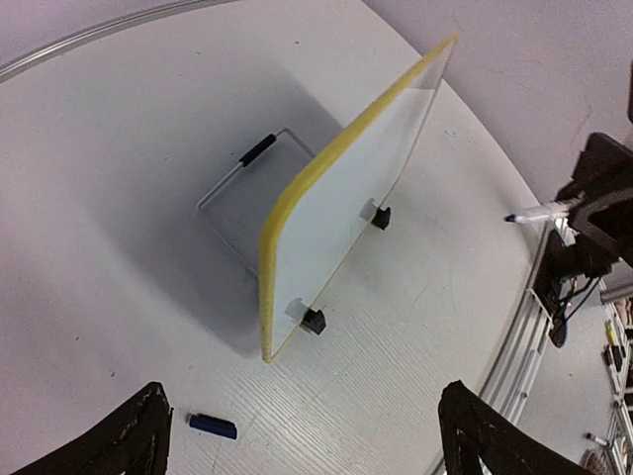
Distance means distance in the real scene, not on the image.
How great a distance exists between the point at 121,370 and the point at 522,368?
53.1 centimetres

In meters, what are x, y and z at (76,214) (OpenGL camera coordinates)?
(-0.223, 0.017, -0.272)

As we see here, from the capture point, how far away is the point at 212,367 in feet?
0.903

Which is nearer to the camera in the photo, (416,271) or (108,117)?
(108,117)

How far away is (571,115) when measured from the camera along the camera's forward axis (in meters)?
0.510

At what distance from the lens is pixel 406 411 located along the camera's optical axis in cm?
33.2

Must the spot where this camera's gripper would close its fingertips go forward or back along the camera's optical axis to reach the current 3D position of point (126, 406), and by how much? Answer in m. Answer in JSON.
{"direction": "back", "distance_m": 0.021}

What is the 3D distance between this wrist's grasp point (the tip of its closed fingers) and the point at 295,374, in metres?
0.226

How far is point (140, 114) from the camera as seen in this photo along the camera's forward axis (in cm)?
33.7

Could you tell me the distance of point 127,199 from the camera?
11.73 inches

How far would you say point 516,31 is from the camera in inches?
19.60

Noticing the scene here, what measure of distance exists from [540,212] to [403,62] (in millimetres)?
552

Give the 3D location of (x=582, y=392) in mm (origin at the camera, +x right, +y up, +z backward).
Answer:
(558, -327, -473)

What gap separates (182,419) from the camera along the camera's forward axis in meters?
0.247

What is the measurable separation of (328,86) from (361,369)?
1.282ft

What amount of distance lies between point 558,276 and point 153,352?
2.193ft

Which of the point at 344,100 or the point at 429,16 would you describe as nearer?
the point at 344,100

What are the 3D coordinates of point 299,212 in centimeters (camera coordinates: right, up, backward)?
(-0.3, 0.7, -12.4)

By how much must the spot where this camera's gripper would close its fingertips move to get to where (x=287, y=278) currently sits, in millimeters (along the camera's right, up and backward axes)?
(-11, 29, -72)

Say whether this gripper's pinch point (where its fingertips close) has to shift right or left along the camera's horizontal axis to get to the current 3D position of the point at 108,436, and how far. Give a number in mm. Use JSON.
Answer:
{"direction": "left", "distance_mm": 47}

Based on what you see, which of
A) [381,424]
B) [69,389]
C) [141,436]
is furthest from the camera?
[381,424]

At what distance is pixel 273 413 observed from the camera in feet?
0.920

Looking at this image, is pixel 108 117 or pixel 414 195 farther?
pixel 414 195

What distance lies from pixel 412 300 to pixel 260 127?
28.0cm

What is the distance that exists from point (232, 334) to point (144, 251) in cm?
11.3

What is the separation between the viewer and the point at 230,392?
0.897 ft

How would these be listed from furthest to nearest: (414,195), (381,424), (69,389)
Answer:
(414,195) → (381,424) → (69,389)
